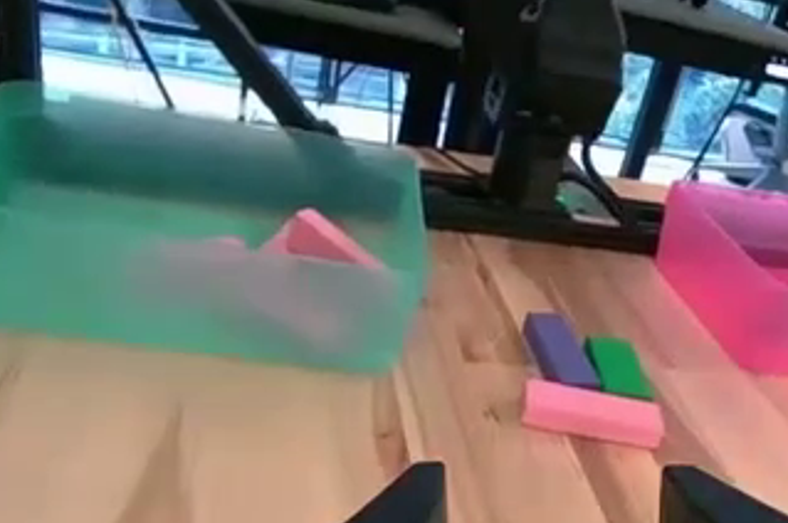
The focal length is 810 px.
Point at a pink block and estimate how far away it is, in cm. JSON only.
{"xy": [571, 410], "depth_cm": 42.1}
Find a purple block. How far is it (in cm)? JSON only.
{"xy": [549, 336], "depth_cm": 48.3}
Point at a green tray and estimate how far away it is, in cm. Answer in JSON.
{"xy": [33, 164], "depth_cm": 50.2}
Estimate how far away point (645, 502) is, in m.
0.39
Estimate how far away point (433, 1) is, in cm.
96.1
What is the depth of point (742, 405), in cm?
49.3
